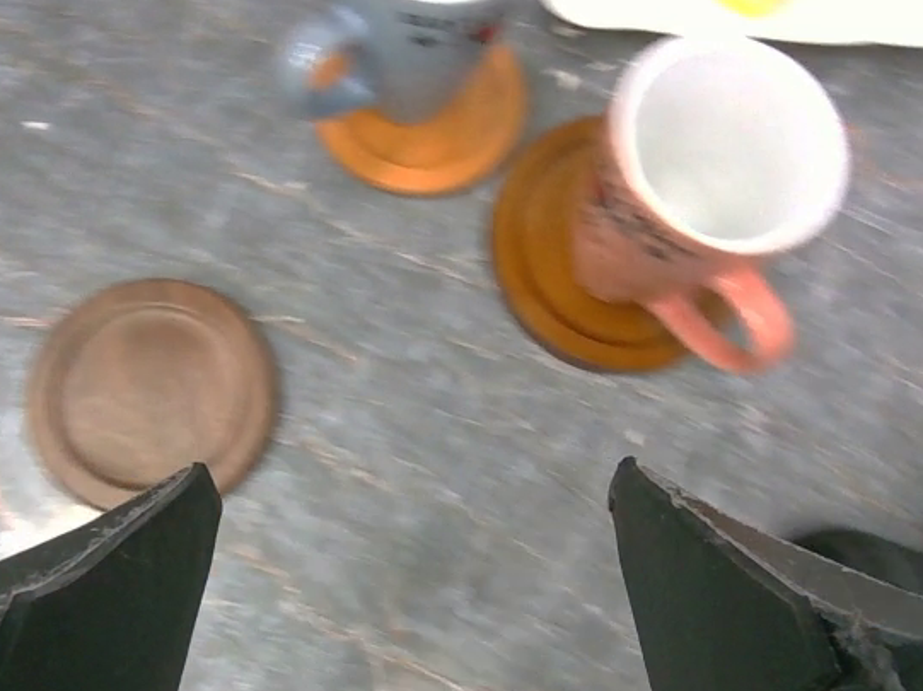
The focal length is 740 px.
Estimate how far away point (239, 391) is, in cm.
27.7
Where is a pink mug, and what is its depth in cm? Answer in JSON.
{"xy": [720, 149], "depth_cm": 22.8}
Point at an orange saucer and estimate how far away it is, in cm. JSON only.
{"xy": [539, 261], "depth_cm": 29.2}
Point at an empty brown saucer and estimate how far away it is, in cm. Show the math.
Position in the image: (150, 386)
Edges: (27, 408), (278, 373)
Size in pixels = √((278 - 27)² + (408 - 373)²) = 253 px
Real size ≈ 9.1 cm
Depth = focal length · real size / size in pixels = 740 · 9.1 / 253 = 26.6 cm
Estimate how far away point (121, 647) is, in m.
0.10
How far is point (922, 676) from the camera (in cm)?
5.8
